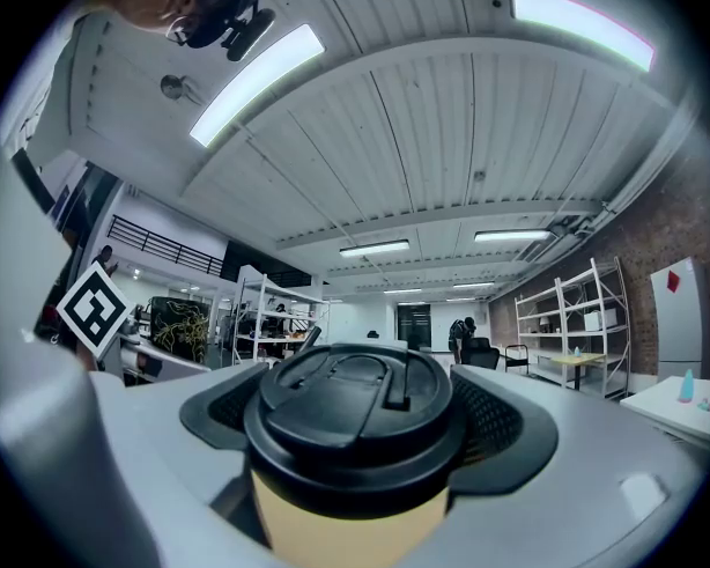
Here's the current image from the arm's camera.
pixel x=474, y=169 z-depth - 1.4 m
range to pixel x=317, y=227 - 2.7 m
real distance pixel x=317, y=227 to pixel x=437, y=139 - 2.1 m
